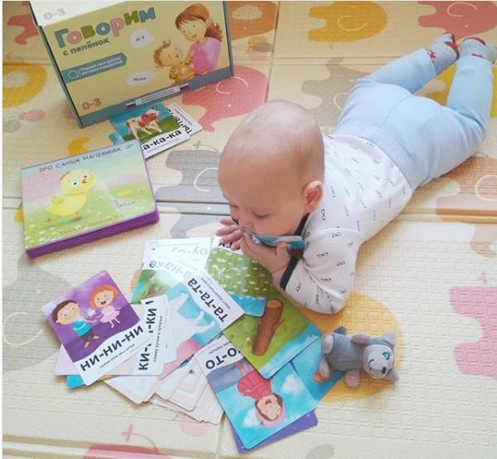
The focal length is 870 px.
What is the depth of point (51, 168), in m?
1.513
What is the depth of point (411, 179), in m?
1.396
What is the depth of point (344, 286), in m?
1.278
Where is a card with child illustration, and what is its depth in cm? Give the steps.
Position in the image: (253, 393)
Endpoints: (197, 352), (292, 422)
Size in pixels = sqrt((292 - 197)**2 + (422 - 352)**2) = 118 px
Actual size ~ 16.8 cm
Distance from the camera = focal length * actual size / size in pixels = 870 * 16.8 / 118 = 123.9 cm
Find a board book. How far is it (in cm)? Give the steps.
Position in the image: (85, 198)
Endpoints: (24, 220), (147, 175)
Size in pixels = sqrt((147 - 24)**2 + (220 - 175)**2) = 131 px
Actual size ~ 22.0 cm
Distance from the camera = focal length * actual size / size in pixels = 870 * 22.0 / 131 = 146.1 cm
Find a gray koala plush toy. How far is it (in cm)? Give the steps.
Position in the image: (358, 356)
Endpoints: (323, 353), (394, 358)
Size in pixels = sqrt((394 - 323)**2 + (358 - 353)**2) = 71 px
Actual size ~ 10.1 cm
Distance from the camera = focal length * actual size / size in pixels = 870 * 10.1 / 71 = 123.8 cm
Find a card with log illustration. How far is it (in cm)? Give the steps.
Position in the image: (273, 334)
Endpoints: (240, 350), (305, 318)
Size in pixels = sqrt((305 - 240)**2 + (350 - 318)**2) = 72 px
Actual size ~ 10.8 cm
Distance from the camera = focal length * actual size / size in pixels = 870 * 10.8 / 72 = 130.5 cm
